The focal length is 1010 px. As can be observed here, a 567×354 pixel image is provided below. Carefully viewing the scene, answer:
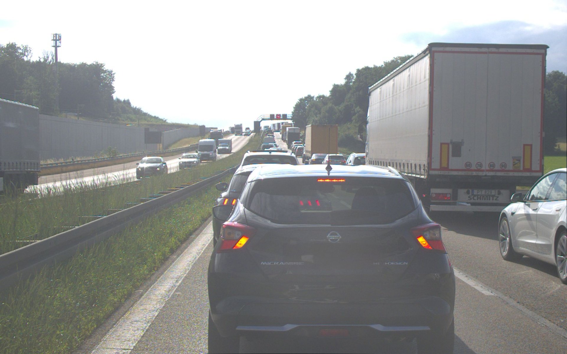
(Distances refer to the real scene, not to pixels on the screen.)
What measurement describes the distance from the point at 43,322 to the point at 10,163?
3444cm

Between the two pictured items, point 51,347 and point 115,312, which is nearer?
point 51,347

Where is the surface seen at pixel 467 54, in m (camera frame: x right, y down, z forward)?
(4.04, -2.56, 22.00)

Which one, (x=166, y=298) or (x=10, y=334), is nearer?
(x=10, y=334)

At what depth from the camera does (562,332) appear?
29.9ft

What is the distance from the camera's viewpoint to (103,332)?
893cm

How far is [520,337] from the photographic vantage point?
870 centimetres

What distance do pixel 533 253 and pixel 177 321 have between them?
659cm

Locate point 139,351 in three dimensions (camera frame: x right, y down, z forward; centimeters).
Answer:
(-111, 139, 796)

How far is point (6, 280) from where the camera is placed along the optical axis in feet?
26.5

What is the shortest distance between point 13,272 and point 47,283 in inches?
11.3

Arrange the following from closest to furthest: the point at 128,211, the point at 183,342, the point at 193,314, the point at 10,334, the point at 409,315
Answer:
the point at 409,315 → the point at 10,334 → the point at 183,342 → the point at 193,314 → the point at 128,211

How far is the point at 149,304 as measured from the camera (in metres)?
10.5

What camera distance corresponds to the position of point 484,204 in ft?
86.6

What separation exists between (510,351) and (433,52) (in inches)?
597

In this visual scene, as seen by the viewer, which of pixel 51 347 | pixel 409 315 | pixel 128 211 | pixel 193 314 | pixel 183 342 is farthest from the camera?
pixel 128 211

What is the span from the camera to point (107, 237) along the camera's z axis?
41.3 feet

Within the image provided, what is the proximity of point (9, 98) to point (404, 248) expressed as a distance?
36027mm

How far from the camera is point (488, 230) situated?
845 inches

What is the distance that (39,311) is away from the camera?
8093 mm

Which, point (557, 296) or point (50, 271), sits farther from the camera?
point (557, 296)

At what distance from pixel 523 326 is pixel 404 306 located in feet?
9.71

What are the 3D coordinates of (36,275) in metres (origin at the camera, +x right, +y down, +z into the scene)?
(-2.15, 0.89, 8.86)
